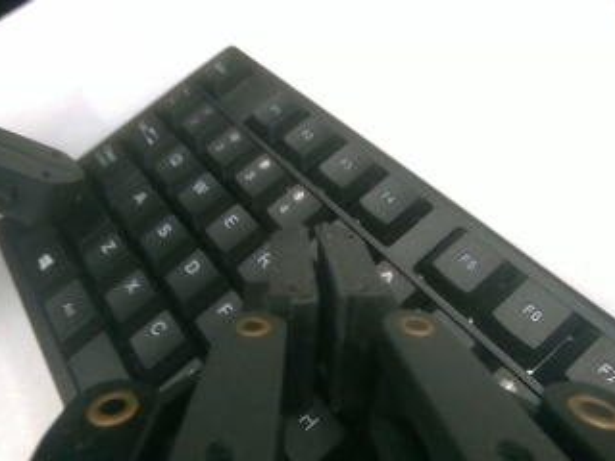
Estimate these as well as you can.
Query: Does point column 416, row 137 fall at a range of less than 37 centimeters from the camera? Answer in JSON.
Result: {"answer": true}
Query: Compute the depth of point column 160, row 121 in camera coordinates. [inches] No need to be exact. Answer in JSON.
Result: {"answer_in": 6}
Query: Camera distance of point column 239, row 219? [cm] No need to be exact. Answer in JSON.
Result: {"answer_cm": 13}
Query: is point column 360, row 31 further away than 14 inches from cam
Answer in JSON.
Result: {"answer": false}
